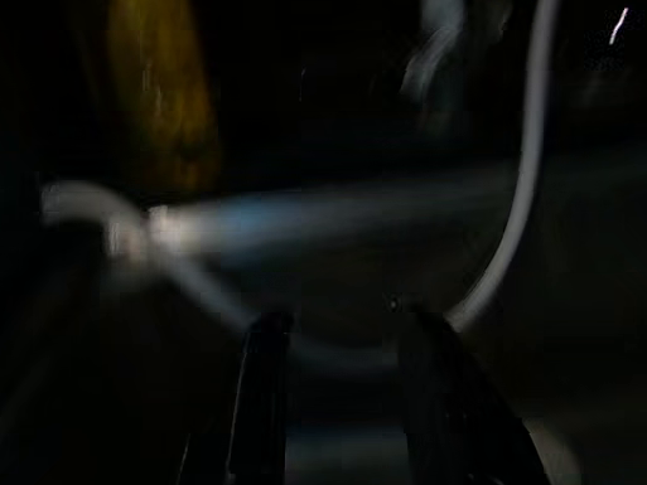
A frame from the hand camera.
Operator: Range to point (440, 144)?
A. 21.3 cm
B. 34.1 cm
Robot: B.
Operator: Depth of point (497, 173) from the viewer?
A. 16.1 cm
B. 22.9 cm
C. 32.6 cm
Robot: C.
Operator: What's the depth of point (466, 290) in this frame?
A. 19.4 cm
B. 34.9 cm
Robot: B.
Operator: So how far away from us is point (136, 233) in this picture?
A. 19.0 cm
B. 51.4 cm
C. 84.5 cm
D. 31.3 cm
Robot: D.
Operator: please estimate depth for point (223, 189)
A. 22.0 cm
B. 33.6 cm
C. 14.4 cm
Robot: B.
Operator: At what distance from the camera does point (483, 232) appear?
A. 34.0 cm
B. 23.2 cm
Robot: A.
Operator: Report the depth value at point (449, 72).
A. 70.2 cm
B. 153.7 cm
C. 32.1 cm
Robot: C.
